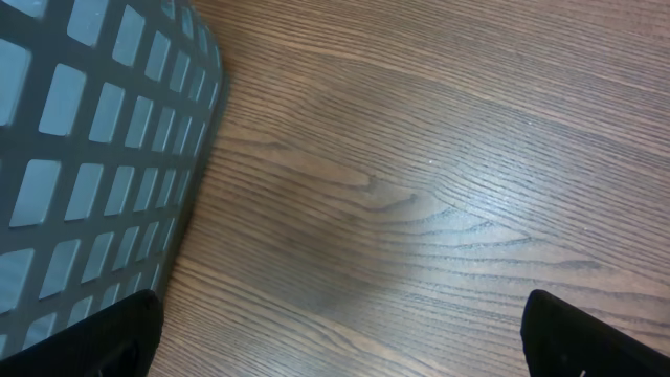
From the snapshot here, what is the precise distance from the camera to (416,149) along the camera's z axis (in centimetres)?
27.6

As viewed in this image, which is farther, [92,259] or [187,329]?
[187,329]

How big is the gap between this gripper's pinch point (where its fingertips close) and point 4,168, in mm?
119

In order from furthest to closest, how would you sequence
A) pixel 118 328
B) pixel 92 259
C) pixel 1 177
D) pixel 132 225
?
pixel 132 225 → pixel 92 259 → pixel 1 177 → pixel 118 328

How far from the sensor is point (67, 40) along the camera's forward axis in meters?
0.121

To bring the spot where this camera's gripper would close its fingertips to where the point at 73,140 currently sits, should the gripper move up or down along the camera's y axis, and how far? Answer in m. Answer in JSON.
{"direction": "up", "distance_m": 0.054}

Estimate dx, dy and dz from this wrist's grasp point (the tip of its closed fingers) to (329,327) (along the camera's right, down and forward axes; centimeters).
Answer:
(-0.5, 8.0, 18.6)

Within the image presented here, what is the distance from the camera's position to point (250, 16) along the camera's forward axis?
293mm

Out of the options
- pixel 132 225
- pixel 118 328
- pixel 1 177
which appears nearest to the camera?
pixel 118 328

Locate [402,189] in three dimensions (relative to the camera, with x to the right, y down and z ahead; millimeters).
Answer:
(53, -1, 276)

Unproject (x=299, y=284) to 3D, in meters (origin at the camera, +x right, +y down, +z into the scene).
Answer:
(-0.031, 0.079, 0.285)

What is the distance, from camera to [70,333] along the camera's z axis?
0.067m

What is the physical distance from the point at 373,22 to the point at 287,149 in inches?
5.01

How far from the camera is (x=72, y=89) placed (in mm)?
130

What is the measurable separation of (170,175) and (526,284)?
0.898ft

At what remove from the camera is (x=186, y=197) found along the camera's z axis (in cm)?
26.6

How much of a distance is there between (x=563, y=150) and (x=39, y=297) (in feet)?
1.102

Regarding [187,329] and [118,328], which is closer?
[118,328]

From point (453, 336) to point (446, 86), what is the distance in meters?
0.201

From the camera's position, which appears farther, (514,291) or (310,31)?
(310,31)

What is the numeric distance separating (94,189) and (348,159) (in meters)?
0.177

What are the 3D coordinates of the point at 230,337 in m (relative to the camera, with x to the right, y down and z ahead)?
(-0.091, 0.127, 0.291)

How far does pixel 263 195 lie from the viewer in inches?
11.39

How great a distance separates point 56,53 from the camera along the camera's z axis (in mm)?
119

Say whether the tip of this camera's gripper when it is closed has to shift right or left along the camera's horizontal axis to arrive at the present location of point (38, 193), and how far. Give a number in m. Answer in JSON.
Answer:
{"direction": "left", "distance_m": 0.113}

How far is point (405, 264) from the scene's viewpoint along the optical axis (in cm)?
27.5

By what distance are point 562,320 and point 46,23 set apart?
17.5 cm
